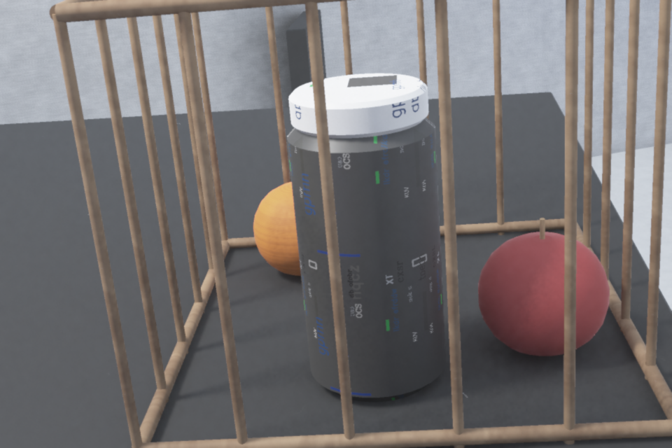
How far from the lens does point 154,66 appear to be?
10.555 ft

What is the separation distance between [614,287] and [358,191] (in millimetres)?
208

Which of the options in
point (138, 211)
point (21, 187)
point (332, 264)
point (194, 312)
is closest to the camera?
point (332, 264)

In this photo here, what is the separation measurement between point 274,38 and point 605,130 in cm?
21.1

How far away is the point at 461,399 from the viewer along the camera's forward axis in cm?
38.8

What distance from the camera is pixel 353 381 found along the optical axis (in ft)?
1.40

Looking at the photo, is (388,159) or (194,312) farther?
(194,312)

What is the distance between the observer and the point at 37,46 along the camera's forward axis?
3.09 m

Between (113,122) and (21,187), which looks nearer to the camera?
(113,122)

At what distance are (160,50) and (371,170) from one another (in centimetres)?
15.9

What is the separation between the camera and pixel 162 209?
467 millimetres

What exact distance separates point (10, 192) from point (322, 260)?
1.557ft

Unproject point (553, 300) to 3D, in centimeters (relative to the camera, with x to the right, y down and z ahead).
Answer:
(10.0, 3.5, 43.1)

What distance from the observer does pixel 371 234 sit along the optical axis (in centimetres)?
40.0

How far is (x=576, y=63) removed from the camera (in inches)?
13.23

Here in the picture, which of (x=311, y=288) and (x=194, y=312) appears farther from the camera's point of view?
(x=194, y=312)

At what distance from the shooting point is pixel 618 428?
0.39m

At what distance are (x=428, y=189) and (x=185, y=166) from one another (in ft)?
1.51

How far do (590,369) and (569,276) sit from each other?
100mm

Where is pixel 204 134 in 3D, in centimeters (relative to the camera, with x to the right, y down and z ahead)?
(-5.0, -3.4, 35.2)

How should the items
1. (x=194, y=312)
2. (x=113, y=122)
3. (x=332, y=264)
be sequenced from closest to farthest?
(x=332, y=264)
(x=113, y=122)
(x=194, y=312)

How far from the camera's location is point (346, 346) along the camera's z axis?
15.02 inches

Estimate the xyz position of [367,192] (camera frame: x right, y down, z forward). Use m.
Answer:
(0.013, -0.013, 0.393)
